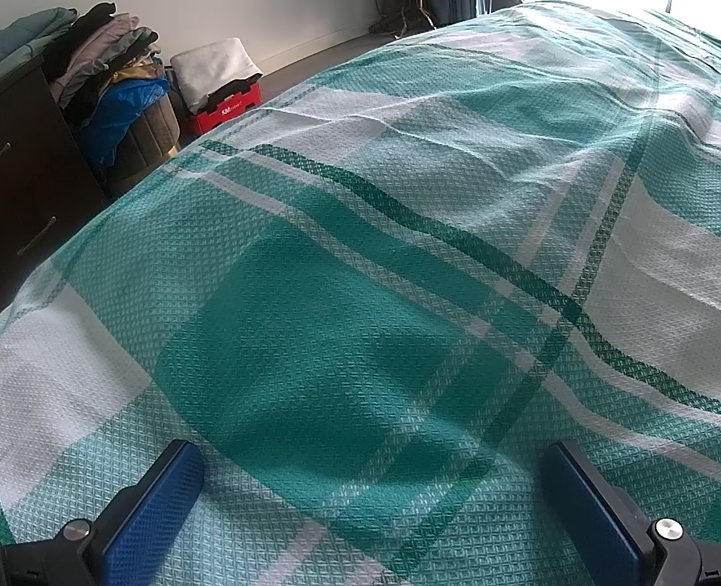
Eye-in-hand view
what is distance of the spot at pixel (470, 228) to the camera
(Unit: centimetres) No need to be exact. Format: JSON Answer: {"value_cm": 11}
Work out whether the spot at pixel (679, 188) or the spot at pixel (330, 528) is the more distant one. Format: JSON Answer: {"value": "spot at pixel (679, 188)"}
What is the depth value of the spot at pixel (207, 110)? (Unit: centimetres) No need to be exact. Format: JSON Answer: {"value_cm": 119}
